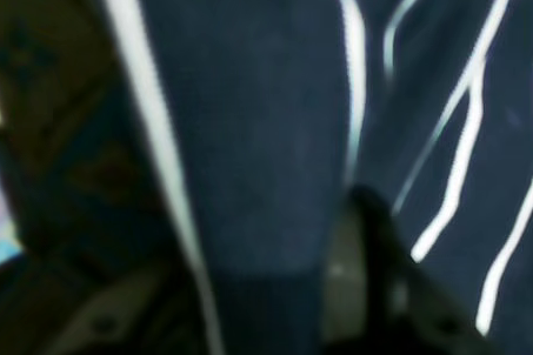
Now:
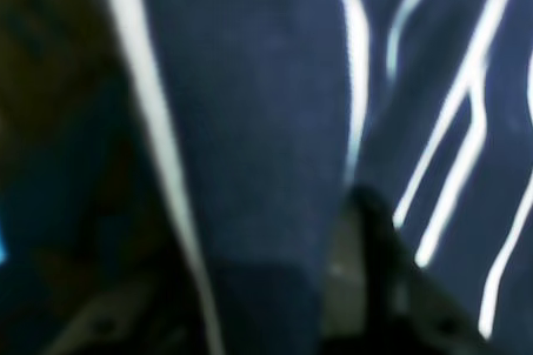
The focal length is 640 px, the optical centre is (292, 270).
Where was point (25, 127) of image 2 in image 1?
moved
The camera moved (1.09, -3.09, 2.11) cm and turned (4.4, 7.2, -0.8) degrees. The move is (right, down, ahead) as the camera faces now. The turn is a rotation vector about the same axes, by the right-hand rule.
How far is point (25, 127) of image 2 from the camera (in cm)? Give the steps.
In image 1: it moved, so can't triangulate
Depth ≈ 10.6 cm
